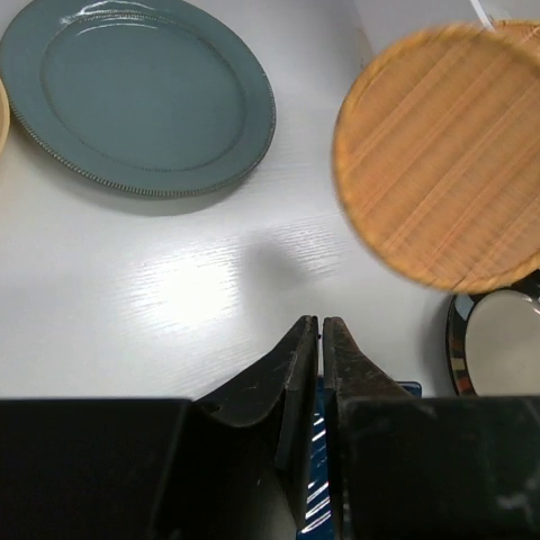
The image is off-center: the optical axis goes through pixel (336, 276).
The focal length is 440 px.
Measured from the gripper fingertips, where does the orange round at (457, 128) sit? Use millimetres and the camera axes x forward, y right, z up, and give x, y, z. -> 142, 86, 114
